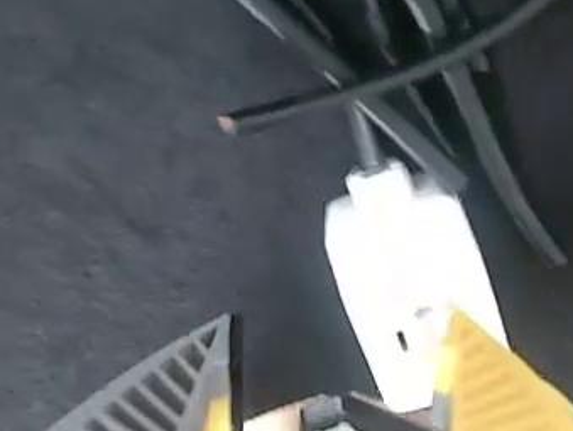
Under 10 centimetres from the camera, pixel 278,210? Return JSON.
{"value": false}
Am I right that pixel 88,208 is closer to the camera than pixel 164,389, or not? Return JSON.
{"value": false}
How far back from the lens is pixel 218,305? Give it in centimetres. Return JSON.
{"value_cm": 18.4}
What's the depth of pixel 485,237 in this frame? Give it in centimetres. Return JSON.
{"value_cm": 17.3}
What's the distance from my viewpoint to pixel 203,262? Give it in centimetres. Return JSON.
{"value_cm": 17.7}
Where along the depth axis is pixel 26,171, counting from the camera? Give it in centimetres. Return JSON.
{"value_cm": 16.3}
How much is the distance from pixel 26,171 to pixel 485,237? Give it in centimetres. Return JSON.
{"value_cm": 10.1}
